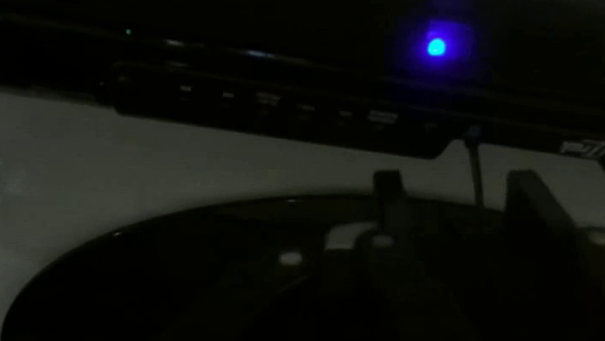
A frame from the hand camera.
<question>Which is closest to the camera between the surface at (78, 124) and the surface at (469, 140)?</question>
<answer>The surface at (469, 140).</answer>
<question>Depth reading at the surface at (377, 108)? (Unit: millimeters)</question>
<answer>205 mm.</answer>
<question>What depth does the camera see the surface at (473, 1) at? (Unit: millimeters)</question>
<answer>221 mm.</answer>
<question>Give the depth of the surface at (526, 96) relative to the camera. (Unit: millimeters)</question>
<answer>210 mm.</answer>
<question>The surface at (418, 6) or the surface at (94, 131), farther from camera?</question>
<answer>The surface at (94, 131).</answer>
